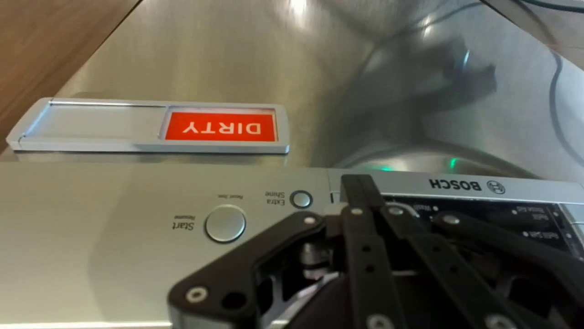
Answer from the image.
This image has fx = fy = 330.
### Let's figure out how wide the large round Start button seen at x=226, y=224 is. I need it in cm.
Best guess: 2.2 cm.

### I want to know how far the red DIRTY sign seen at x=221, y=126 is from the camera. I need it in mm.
The depth is 243 mm.

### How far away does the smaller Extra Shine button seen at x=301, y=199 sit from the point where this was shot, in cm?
Maybe 19.4 cm.

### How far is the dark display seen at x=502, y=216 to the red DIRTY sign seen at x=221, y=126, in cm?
Looks like 19.3 cm.

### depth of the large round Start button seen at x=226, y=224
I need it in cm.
Looks like 17.9 cm.

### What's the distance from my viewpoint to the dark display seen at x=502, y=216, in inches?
I'd estimate 8.1 in.

